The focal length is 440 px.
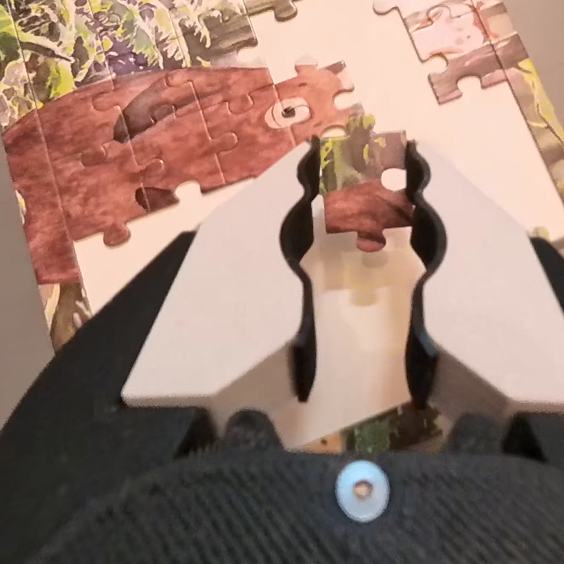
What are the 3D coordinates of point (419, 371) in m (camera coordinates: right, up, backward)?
(0.024, -0.015, -0.079)

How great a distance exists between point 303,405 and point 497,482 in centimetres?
12.9

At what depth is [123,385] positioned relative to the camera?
75mm

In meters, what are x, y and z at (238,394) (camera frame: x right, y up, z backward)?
(-0.005, -0.015, -0.072)

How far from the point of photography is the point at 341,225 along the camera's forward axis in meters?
0.151

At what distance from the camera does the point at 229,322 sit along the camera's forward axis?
3.16 inches

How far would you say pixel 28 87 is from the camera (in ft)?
0.638

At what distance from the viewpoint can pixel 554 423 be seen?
6.0 centimetres

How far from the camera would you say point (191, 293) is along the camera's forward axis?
86 mm

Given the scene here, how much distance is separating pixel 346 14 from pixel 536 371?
0.551 feet

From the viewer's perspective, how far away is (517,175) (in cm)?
16.2

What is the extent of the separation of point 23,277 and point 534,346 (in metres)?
0.188

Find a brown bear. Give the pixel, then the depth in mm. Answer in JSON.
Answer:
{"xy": [179, 141], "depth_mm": 184}

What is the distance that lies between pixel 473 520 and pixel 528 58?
7.09 inches

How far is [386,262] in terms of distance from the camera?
0.173m
